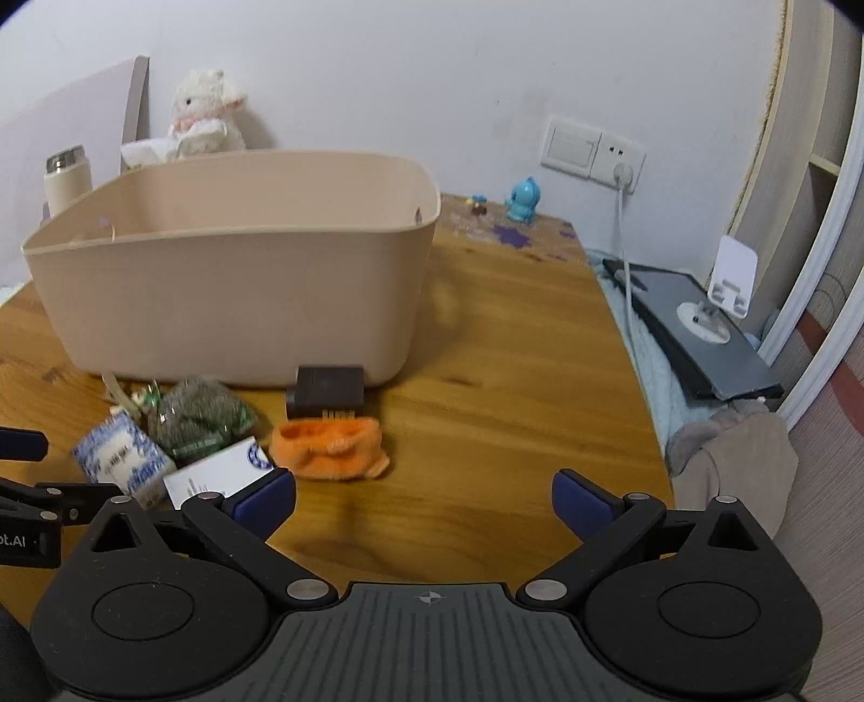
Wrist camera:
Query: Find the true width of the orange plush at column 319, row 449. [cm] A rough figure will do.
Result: 3
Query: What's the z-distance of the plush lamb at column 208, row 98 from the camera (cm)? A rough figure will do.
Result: 46
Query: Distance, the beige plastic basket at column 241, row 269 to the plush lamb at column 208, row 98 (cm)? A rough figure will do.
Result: 55
